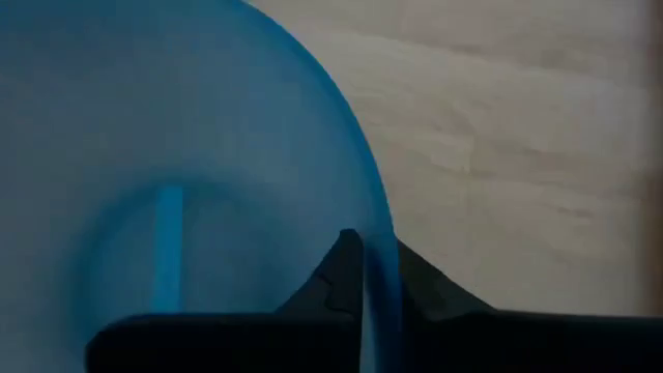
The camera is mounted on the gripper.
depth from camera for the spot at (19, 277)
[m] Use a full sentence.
The z-distance from the camera to the spot at (19, 277) is 0.137 m.
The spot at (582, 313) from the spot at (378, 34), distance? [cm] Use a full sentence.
Taking depth into account, the spot at (582, 313) and the spot at (378, 34) are 17.5 cm apart.
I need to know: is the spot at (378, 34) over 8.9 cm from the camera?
Yes.
